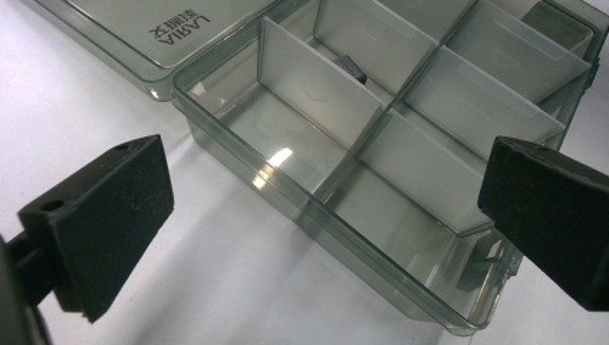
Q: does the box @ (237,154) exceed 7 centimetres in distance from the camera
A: Yes.
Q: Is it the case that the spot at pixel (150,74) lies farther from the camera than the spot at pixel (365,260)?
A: Yes.
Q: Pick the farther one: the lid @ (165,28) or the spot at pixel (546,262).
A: The lid @ (165,28).
